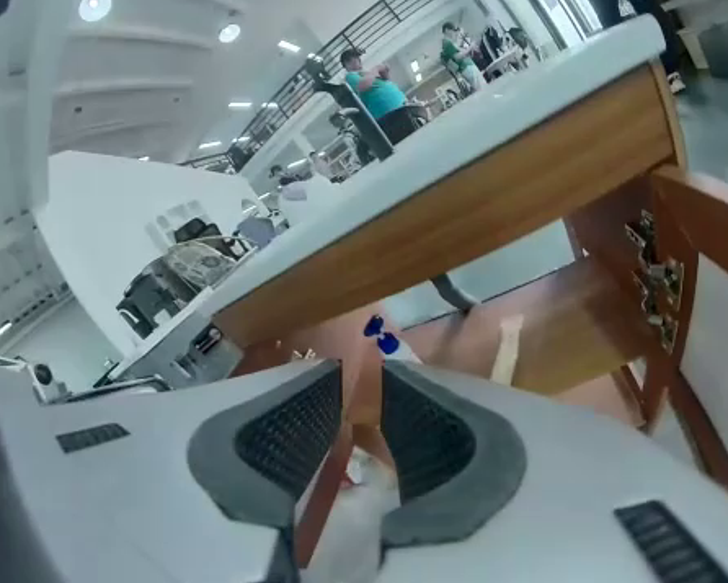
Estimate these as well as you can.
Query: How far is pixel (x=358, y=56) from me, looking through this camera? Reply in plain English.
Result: About 1.83 meters.
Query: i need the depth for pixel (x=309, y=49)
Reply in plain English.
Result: Roughly 4.20 meters from the viewpoint.
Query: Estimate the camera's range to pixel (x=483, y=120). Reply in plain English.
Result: About 0.12 meters.
